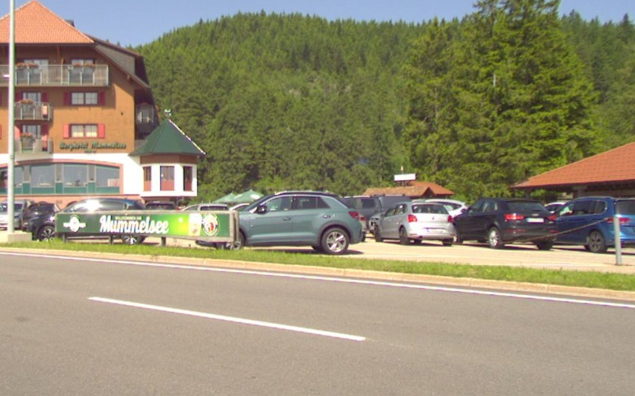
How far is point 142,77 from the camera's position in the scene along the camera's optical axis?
65473 mm

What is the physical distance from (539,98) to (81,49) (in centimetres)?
3905

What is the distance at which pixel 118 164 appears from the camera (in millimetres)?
56554

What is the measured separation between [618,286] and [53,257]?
1104 cm

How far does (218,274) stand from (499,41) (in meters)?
52.3

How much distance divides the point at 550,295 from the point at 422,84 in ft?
188

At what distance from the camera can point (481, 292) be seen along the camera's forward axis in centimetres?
926

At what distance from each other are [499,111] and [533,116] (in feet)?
13.6

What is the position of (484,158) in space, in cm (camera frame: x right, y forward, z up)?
(1246, 5292, 303)

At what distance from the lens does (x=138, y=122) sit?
189 ft

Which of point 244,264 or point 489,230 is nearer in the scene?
point 244,264

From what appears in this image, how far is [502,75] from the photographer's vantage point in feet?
176

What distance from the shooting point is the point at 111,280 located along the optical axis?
1019 cm

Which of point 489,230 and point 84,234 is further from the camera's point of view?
point 489,230

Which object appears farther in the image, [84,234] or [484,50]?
[484,50]

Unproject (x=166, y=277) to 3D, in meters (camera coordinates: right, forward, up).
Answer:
(-2.51, 10.68, -1.28)

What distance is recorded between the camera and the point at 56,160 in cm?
5539

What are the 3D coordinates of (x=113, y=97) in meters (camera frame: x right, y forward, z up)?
(-18.20, 56.50, 8.79)

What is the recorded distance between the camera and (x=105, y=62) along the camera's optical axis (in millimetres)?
55818

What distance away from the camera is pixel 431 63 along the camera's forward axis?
64.0 meters

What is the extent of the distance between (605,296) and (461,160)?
50126 millimetres

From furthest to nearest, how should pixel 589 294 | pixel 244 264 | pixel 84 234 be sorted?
pixel 84 234
pixel 244 264
pixel 589 294

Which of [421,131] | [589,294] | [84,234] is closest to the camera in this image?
[589,294]
